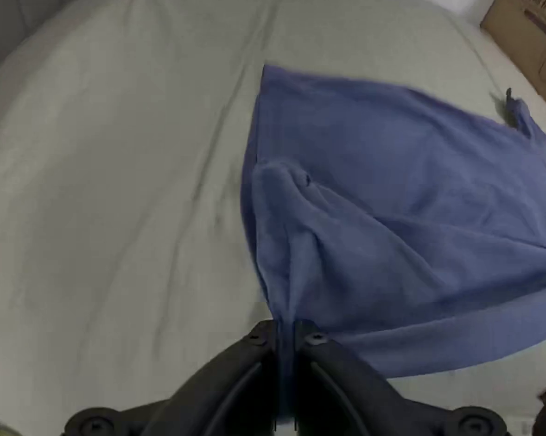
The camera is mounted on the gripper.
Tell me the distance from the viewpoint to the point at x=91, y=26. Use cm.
The depth is 32.8 cm.
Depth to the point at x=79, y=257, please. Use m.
0.167 m from the camera.
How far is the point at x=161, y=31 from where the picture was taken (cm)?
Close to 31.2 cm.
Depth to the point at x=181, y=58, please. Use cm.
27.9 cm from the camera.
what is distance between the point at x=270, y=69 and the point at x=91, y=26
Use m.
Around 0.387 m, point to point.
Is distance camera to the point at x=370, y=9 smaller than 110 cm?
yes
